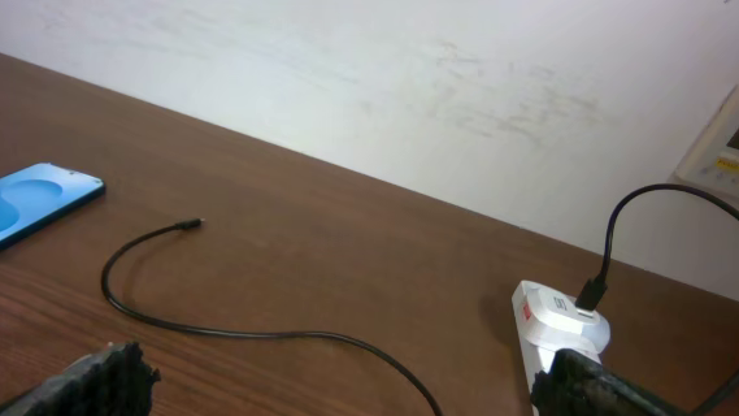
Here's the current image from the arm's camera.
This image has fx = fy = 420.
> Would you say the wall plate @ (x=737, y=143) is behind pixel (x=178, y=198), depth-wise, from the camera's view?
yes
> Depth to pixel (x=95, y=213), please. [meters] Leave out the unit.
0.376
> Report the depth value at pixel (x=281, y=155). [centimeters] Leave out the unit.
61.2
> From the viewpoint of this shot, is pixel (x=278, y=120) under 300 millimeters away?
no
